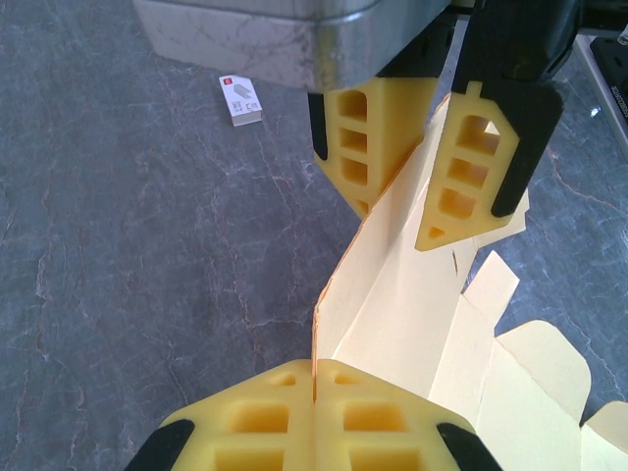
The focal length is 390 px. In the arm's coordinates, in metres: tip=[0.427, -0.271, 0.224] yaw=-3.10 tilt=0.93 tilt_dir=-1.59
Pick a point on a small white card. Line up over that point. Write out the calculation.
Small white card: pixel (240, 101)
Spot straight below the gripper: (297, 416)
Error right in the image: about -0.058 m
Error up in the image: about 0.284 m
Image right, in the arm's axes = (cos(yaw), sin(yaw)) = (cos(-3.10), sin(-3.10)) = (-0.999, -0.042)
Image up, in the arm's axes = (-sin(yaw), cos(yaw)) = (0.042, -0.999)
Move = error right * image right + error up * image up = -0.058 * (-0.999, -0.042) + 0.284 * (0.042, -0.999) = (0.070, -0.281) m
Target = tip + move = (0.427, -0.271) + (0.070, -0.281) = (0.497, -0.552) m
Length of the move = sqrt(0.070^2 + (-0.281)^2) = 0.290 m
Lined up before the move (within 0.02 m)? 0.290 >= 0.02, so no
